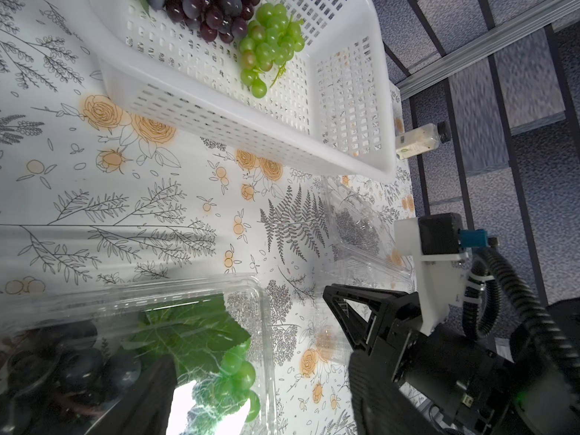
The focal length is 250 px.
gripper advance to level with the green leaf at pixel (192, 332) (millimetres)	59
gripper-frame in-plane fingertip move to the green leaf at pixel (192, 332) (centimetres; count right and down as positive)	[-4.6, 5.4]
